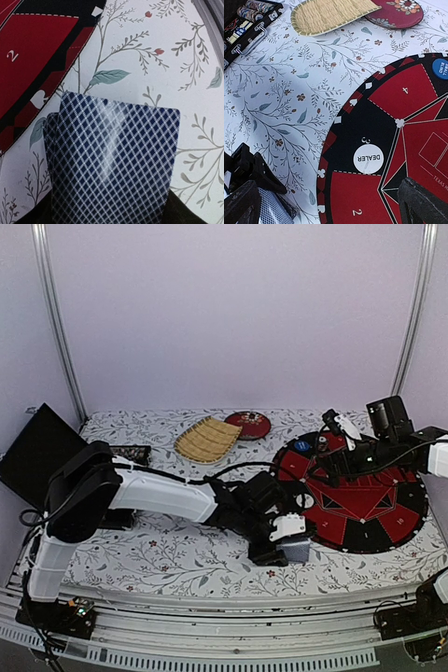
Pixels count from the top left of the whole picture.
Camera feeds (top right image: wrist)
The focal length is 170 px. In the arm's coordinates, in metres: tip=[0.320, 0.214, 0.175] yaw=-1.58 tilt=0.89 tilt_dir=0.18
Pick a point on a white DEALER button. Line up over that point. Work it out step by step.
White DEALER button: at (368, 158)
Spot straight below the gripper: (352, 181)
Gap right in the image ≈ 0.026 m
Gap up in the image ≈ 0.034 m
Image right, in the arm's axes = (cos(yaw), sin(yaw)) = (cos(-1.58), sin(-1.58)) = (-0.009, -1.000)
Image up, in the arm's axes = (-sin(yaw), cos(yaw)) = (1.000, -0.009)
Move = gap right · image right + gap up · image up = 0.026 · (-0.009, -1.000) + 0.034 · (1.000, -0.009) = (0.034, -0.026) m
Target = tip + move = (0.320, 0.214) + (0.034, -0.026) = (0.354, 0.188) m
Length of the move = √(0.034² + (-0.026)²) = 0.043 m
Lined up to begin with (within 0.02 m)? 0.043 ≥ 0.02, so no
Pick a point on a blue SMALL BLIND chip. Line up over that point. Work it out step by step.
Blue SMALL BLIND chip: at (442, 69)
Spot straight below the gripper: (352, 181)
Gap right in the image ≈ 0.194 m
Gap up in the image ≈ 0.179 m
Image right, in the arm's axes = (cos(yaw), sin(yaw)) = (cos(-1.58), sin(-1.58)) = (-0.009, -1.000)
Image up, in the arm's axes = (-sin(yaw), cos(yaw)) = (1.000, -0.009)
Move = gap right · image right + gap up · image up = 0.194 · (-0.009, -1.000) + 0.179 · (1.000, -0.009) = (0.177, -0.196) m
Target = tip + move = (0.320, 0.214) + (0.177, -0.196) = (0.497, 0.018) m
Length of the move = √(0.177² + (-0.196)²) = 0.264 m
Lined up to begin with (within 0.02 m)? 0.264 ≥ 0.02, so no
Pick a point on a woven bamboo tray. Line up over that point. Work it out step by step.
Woven bamboo tray: at (331, 10)
Spot straight below the gripper: (352, 181)
Gap right in the image ≈ -0.019 m
Gap up in the image ≈ 0.402 m
Image right, in the arm's axes = (cos(yaw), sin(yaw)) = (cos(-1.58), sin(-1.58)) = (-0.009, -1.000)
Image up, in the arm's axes = (-sin(yaw), cos(yaw)) = (1.000, -0.009)
Move = gap right · image right + gap up · image up = -0.019 · (-0.009, -1.000) + 0.402 · (1.000, -0.009) = (0.402, 0.015) m
Target = tip + move = (0.320, 0.214) + (0.402, 0.015) = (0.722, 0.229) m
Length of the move = √(0.402² + 0.015²) = 0.402 m
Lined up to begin with (within 0.02 m)? 0.402 ≥ 0.02, so no
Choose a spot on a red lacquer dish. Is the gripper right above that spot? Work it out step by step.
Red lacquer dish: at (395, 10)
Spot straight below the gripper: (352, 181)
Gap right in the image ≈ 0.146 m
Gap up in the image ≈ 0.369 m
Image right, in the arm's axes = (cos(yaw), sin(yaw)) = (cos(-1.58), sin(-1.58)) = (-0.009, -1.000)
Image up, in the arm's axes = (-sin(yaw), cos(yaw)) = (1.000, -0.009)
Move = gap right · image right + gap up · image up = 0.146 · (-0.009, -1.000) + 0.369 · (1.000, -0.009) = (0.368, -0.149) m
Target = tip + move = (0.320, 0.214) + (0.368, -0.149) = (0.688, 0.065) m
Length of the move = √(0.368² + (-0.149)²) = 0.397 m
Lined up (within 0.02 m)? 0.397 ≥ 0.02, so no
